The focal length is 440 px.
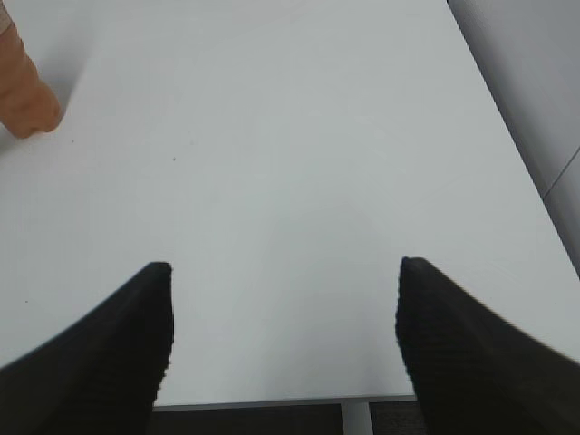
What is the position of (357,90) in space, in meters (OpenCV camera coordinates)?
(0.078, -0.131, 0.528)

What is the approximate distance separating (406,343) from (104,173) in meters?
0.41

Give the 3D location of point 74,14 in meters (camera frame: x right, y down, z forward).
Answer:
(-0.300, -0.256, 0.618)

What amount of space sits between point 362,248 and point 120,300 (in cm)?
32.3

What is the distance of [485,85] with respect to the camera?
1.748 feet

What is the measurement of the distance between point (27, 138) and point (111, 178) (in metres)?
0.12

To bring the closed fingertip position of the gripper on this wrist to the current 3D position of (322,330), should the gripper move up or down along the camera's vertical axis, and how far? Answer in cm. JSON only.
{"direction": "down", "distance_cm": 7.9}

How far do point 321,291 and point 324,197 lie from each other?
10.0 centimetres

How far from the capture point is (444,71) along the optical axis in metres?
0.55

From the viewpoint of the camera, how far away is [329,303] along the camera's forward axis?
0.37 m

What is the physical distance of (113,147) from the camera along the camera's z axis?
47.3 cm

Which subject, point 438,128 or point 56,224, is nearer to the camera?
point 56,224

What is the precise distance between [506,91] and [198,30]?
15.76 inches

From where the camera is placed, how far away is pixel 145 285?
10.1 cm

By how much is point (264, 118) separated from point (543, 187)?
313 mm

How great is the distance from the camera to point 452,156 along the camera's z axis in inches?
18.37

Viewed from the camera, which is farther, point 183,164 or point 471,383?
point 183,164

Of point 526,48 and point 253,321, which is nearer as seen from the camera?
point 253,321

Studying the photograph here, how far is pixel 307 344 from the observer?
35.0 centimetres

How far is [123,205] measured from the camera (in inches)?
16.87

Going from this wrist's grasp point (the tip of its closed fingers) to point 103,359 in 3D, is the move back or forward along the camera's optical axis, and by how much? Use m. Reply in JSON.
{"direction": "back", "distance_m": 0.042}

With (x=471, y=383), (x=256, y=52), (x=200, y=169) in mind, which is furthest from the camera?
(x=256, y=52)

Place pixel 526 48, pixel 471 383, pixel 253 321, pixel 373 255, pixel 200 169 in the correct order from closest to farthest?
pixel 471 383 < pixel 253 321 < pixel 373 255 < pixel 200 169 < pixel 526 48

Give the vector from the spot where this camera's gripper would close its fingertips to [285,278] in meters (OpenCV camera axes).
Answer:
(-0.005, 0.042, 0.262)

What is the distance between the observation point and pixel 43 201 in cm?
43.0

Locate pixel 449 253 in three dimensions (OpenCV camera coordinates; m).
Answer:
(0.141, 0.047, 0.399)

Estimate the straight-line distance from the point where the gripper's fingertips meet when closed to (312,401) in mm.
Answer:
243
